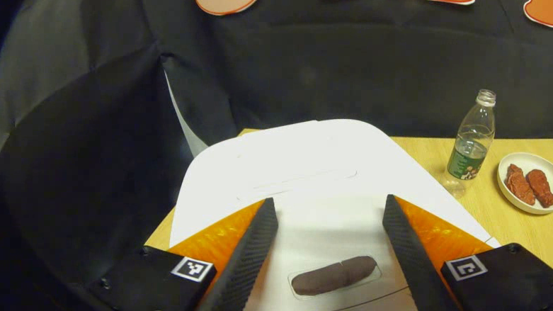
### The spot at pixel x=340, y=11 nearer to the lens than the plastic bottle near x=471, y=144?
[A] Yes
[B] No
B

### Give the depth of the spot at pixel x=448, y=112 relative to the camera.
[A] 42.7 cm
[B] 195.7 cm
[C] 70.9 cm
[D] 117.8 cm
A

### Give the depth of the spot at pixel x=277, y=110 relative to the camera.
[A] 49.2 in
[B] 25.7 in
B

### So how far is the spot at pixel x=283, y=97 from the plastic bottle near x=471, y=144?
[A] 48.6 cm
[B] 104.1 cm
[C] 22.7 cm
A

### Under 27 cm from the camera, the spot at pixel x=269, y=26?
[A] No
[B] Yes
A

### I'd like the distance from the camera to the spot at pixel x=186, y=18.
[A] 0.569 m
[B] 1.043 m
A

